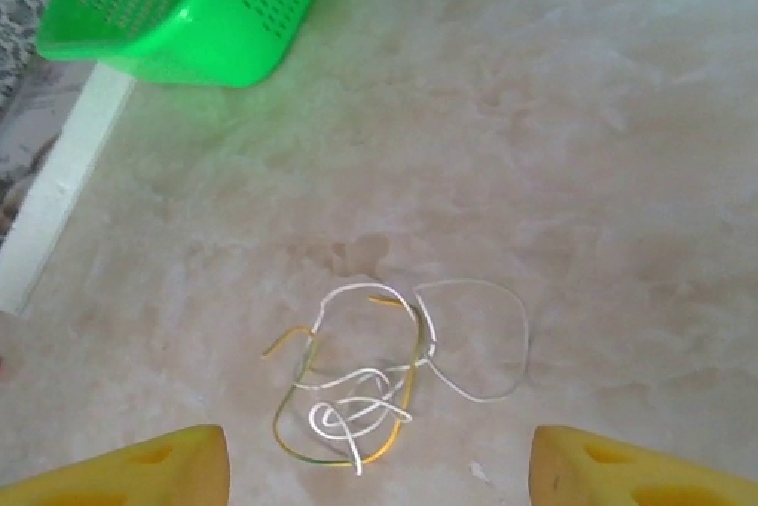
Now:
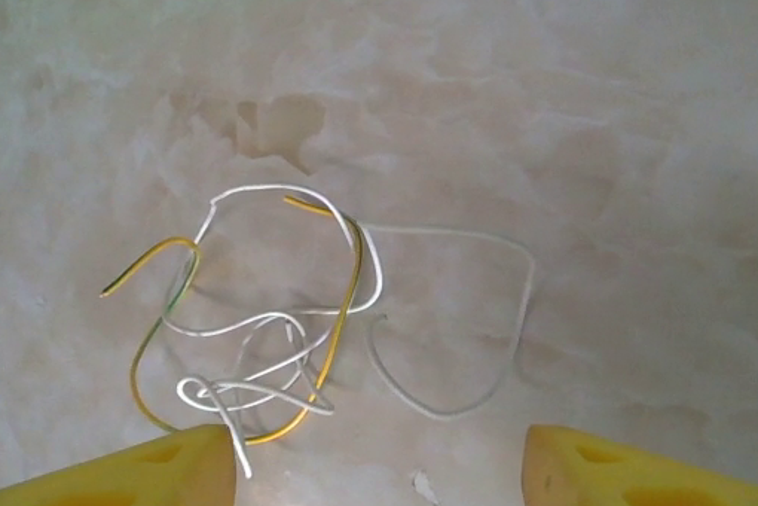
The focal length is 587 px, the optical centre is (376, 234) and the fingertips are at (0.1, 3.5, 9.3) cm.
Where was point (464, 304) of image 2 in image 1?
[490, 346]
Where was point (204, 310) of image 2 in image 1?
[320, 380]
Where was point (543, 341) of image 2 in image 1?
[541, 360]
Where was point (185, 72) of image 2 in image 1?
[295, 231]
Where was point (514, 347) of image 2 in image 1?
[524, 367]
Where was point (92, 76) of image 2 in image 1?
[231, 242]
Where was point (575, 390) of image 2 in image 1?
[565, 387]
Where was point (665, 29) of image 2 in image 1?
[589, 162]
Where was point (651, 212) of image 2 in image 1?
[596, 268]
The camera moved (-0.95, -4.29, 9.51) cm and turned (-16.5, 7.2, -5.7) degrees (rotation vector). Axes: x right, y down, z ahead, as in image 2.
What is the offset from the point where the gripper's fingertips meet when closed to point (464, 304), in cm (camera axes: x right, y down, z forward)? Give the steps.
Match in image 1: (490, 346)
Lens distortion: small
Corrected for the turn = (490, 346) rotated by (16.5, -7.2, 5.7) degrees = (410, 182)
Disparity in y = 182 - 304 = -122 px
Pixels from centre = 182 - 234 = -52 px
Depth = (focal length * move down - pixels from centre * move ahead) / disparity = (587 * (-4.29) - (-52) * 9.51) / (-122) = (-2518.23 - (-494.52)) / (-122) = -2023.71 / (-122) = 16.6 cm
Right of the camera = (x - centre x) * depth / focal length = (464 - 376) * 16.6 / 587 = 2.5 cm
Down from the camera = (y - centre y) * depth / focal length = (304 - 234) * 16.6 / 587 = 2.0 cm
Offset = (right, down, depth) - fingertips = (2.5, 2.0, 16.6) - (0.1, 3.5, 9.3) = (2.4, -1.5, 7.3) cm
Would closing now pinch that exact spot? no
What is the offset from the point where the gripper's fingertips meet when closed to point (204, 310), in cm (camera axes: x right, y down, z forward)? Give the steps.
Match in image 1: (320, 380)
Lens distortion: small
Corrected for the turn = (320, 380) rotated by (16.5, -7.2, 5.7) degrees = (241, 199)
Disparity in y = 199 - 310 = -111 px
Pixels from centre = 199 - 234 = -35 px
Depth = (focal length * move down - pixels from centre * move ahead) / disparity = (587 * (-4.29) - (-35) * 9.51) / (-111) = (-2518.23 - (-332.85)) / (-111) = -2185.38 / (-111) = 19.7 cm
Right of the camera = (x - centre x) * depth / focal length = (204 - 376) * 19.7 / 587 = -5.8 cm
Down from the camera = (y - centre y) * depth / focal length = (310 - 234) * 19.7 / 587 = 2.6 cm
Offset = (right, down, depth) - fingertips = (-5.8, 2.6, 19.7) - (0.1, 3.5, 9.3) = (-5.9, -0.9, 10.4) cm
Would closing now pinch that exact spot? no
